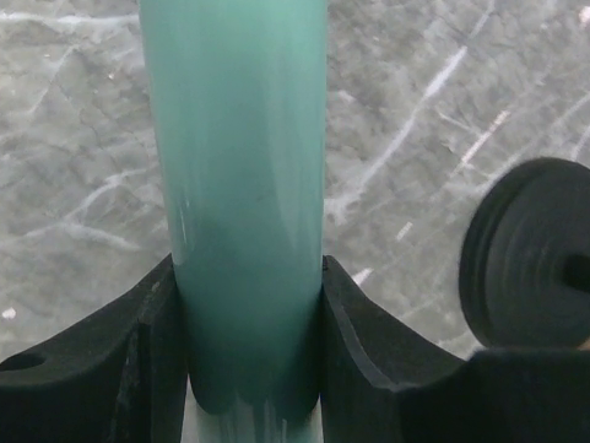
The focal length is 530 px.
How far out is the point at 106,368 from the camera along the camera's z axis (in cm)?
6.9

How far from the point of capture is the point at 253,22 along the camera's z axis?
81 mm

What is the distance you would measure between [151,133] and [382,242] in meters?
0.115

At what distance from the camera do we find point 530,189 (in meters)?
0.263

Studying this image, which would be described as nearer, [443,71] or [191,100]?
[191,100]

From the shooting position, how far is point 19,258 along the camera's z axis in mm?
180

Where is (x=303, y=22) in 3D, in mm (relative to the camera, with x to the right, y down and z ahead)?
(1, -32, 86)

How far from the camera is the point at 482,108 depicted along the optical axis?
25.9cm

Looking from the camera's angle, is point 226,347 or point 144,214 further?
point 144,214

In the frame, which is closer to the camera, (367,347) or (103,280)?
(367,347)

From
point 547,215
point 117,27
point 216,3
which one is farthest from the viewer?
point 547,215

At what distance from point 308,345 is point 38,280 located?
115 mm

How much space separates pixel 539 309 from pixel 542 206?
53mm

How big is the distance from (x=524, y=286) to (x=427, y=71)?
11.7 cm

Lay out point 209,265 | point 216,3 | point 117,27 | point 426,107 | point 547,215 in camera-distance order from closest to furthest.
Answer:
point 216,3, point 209,265, point 117,27, point 426,107, point 547,215

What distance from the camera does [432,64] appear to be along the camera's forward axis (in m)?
0.242

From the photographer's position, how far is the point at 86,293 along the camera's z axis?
7.57 inches

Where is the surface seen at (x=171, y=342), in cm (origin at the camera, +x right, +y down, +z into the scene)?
(-2.5, 2.4, 10.5)

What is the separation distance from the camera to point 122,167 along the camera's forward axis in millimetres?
190

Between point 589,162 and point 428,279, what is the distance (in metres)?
0.122

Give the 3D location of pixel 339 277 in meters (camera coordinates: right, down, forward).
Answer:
(0.010, 0.012, 0.120)

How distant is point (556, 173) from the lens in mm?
269
